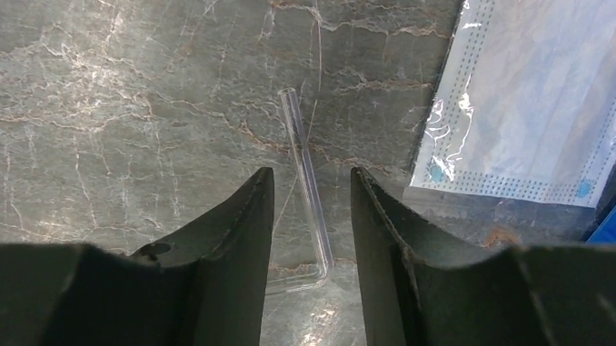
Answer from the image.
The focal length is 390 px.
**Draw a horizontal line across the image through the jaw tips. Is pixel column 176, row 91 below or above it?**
above

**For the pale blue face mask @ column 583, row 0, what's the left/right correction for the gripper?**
right: 10.3 cm

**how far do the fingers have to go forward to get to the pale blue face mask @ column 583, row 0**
approximately 4.9 cm

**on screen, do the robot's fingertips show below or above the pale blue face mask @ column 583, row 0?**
below

